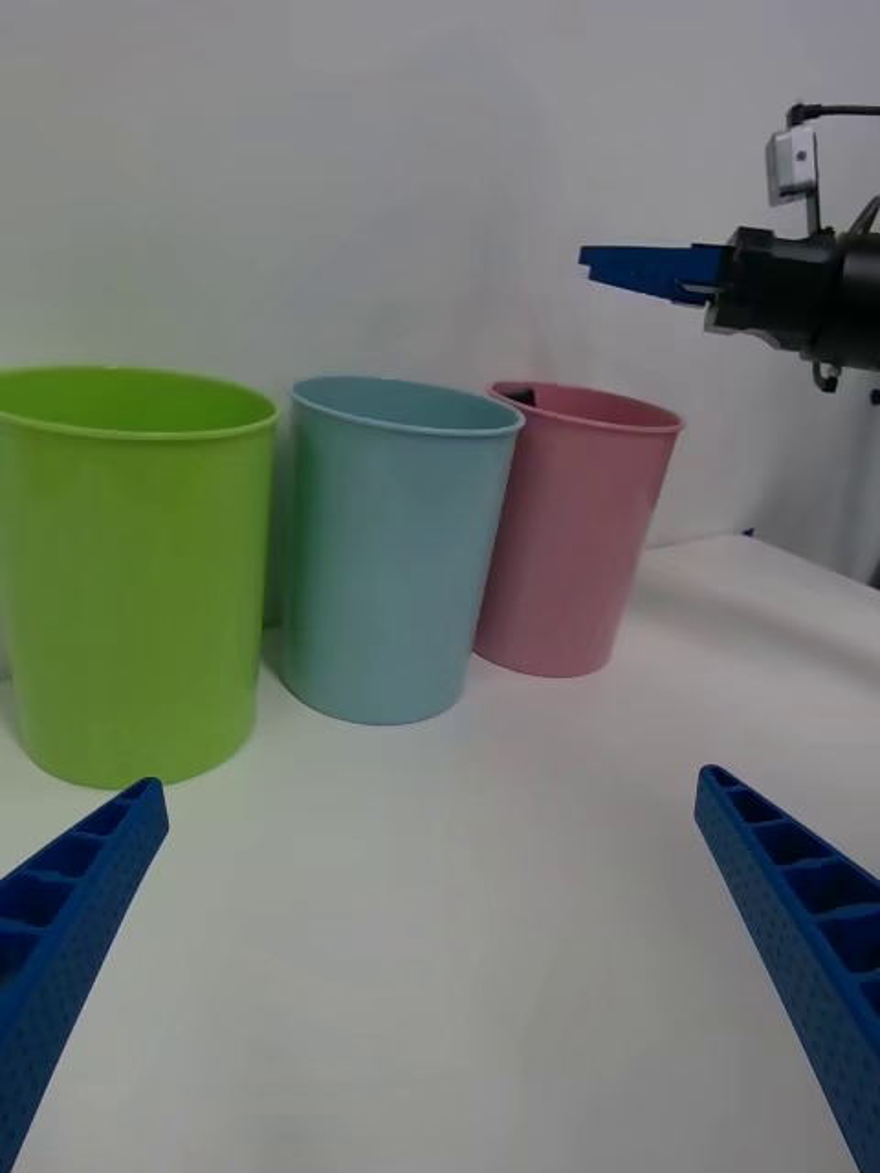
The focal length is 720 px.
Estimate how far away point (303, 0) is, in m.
0.461
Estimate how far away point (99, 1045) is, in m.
0.292
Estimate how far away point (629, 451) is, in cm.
53.4
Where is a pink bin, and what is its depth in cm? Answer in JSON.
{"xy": [582, 490], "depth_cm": 54.1}
